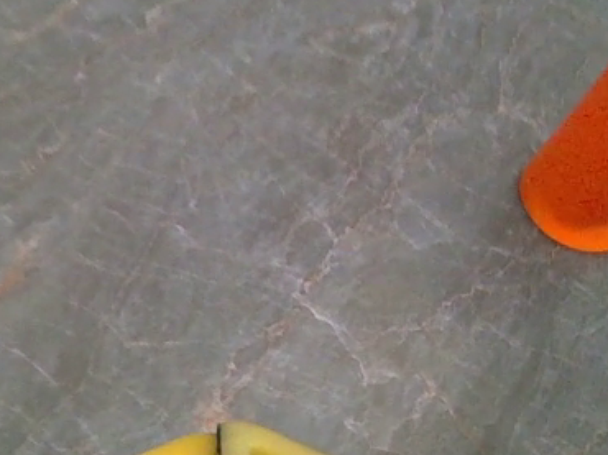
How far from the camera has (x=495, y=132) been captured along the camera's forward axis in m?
0.32

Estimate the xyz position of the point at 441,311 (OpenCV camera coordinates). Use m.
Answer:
(0.054, 0.034, 0.270)

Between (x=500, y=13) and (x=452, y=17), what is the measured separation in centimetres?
2.7

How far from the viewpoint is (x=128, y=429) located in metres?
0.23

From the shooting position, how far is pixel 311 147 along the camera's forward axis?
300mm

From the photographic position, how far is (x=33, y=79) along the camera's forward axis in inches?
11.69

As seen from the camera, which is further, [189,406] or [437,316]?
[437,316]

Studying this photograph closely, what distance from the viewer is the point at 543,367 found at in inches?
10.42

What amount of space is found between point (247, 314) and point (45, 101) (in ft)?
0.46

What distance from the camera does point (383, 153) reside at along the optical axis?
30.5cm

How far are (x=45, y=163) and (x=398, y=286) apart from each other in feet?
0.53

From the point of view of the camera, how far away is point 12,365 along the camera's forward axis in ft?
0.76

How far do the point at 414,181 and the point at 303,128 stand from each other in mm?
56

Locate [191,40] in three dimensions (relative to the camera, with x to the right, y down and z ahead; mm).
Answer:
(-57, -95, 322)

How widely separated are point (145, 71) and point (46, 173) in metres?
0.07

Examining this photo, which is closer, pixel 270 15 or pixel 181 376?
pixel 181 376

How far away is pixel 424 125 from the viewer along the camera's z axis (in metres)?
0.32

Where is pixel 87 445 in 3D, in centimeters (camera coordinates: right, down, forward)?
(-7.7, 7.8, 22.3)

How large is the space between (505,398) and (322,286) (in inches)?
3.15

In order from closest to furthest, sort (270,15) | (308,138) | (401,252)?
(401,252)
(308,138)
(270,15)

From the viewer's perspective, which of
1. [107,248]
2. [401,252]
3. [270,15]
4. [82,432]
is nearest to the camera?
[82,432]

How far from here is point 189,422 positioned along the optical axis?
0.23 m

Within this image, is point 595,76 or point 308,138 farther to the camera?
point 595,76
